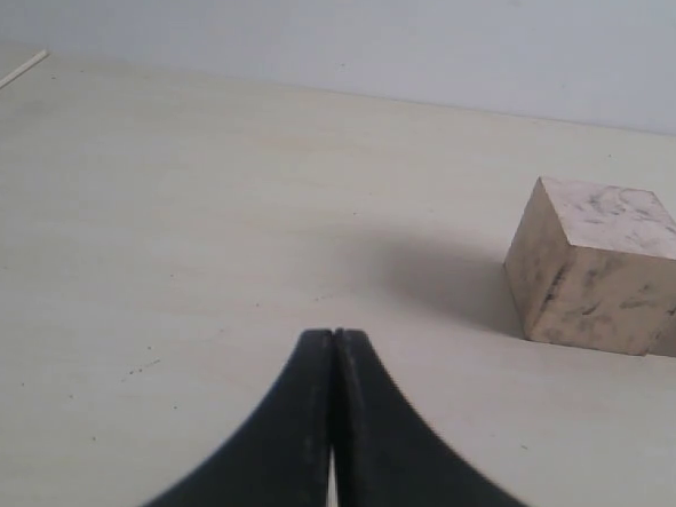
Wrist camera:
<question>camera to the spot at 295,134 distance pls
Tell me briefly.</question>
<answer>From where the picture was taken, the spot at 295,134 is about 566 millimeters away.</answer>
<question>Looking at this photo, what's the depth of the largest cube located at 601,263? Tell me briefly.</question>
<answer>Along the camera's viewing axis, the largest cube located at 601,263 is 320 millimeters out.</answer>
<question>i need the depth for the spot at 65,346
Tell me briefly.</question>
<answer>Relative to the camera, the spot at 65,346 sits at a depth of 329 millimeters.</answer>
